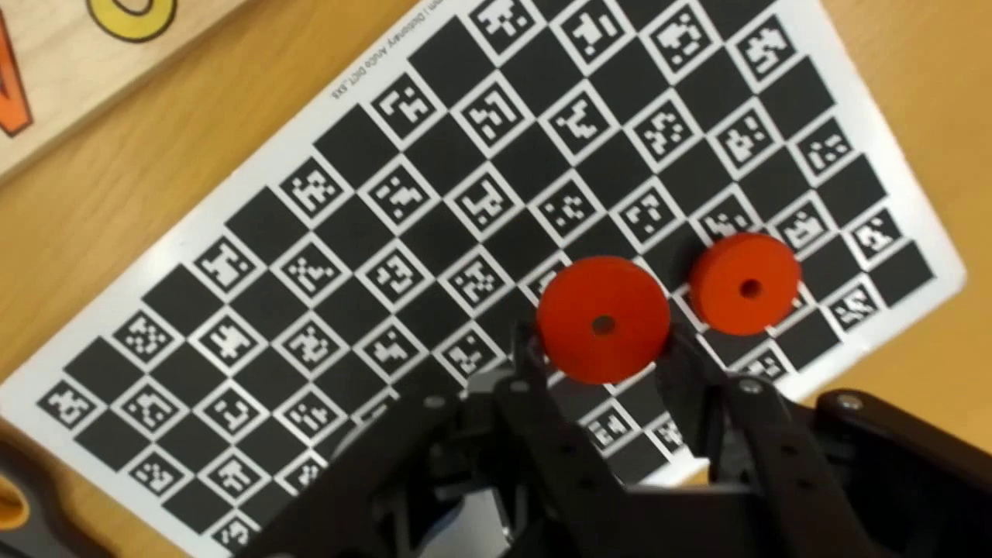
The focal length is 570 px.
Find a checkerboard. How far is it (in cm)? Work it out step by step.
Position in the image: (446, 185)
Edges: (30, 360), (884, 122)
Span in the image = √((884 − 30)² + (360 − 122)²) = 887 px
True span ≈ 30.2 cm
Distance from the camera = focal length × true span ÷ span in the image = 570 × 30.2 ÷ 887 = 19.4 cm
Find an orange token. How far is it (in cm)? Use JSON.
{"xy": [604, 290], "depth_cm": 15.7}
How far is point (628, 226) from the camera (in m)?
0.196
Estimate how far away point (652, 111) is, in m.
0.184
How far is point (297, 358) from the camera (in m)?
0.203
